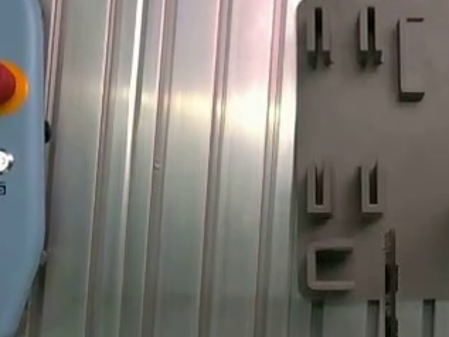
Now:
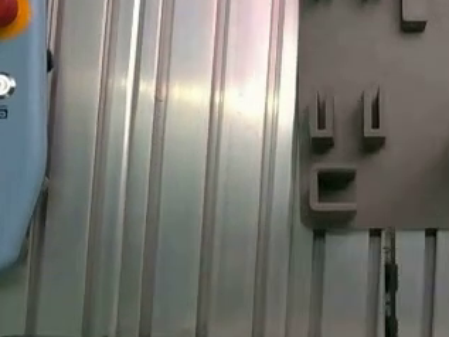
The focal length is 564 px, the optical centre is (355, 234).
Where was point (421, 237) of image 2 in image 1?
[419, 306]
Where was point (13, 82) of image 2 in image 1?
[11, 158]
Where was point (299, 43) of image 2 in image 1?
[297, 112]
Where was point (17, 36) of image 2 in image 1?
[15, 111]
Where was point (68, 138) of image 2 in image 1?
[66, 207]
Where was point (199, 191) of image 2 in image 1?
[197, 261]
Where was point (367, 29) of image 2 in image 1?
[365, 98]
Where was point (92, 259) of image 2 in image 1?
[91, 330]
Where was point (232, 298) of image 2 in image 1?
out of view
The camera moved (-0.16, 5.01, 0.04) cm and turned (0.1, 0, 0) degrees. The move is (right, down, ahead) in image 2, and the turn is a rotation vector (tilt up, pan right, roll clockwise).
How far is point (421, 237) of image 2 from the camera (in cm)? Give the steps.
Match in image 1: (419, 306)
Lens distortion: small
Corrected for the turn = (419, 306) rotated by (-0.1, 0, 0) degrees = (419, 307)
Disparity in y = 307 − 237 = 70 px
Pixels from centre = 307 − 234 = 73 px
Depth = (focal length × move down − pixels from centre × move ahead) / disparity = (564 × 5.01 − 73 × 0.04) / 70 = (2825.64 − 2.92) / 70 = 2822.72 / 70 = 40.3 cm
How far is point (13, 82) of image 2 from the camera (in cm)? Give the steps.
Match in image 1: (11, 158)
Lens distortion: too large to triangulate
Estimated depth ≈ 36.1 cm
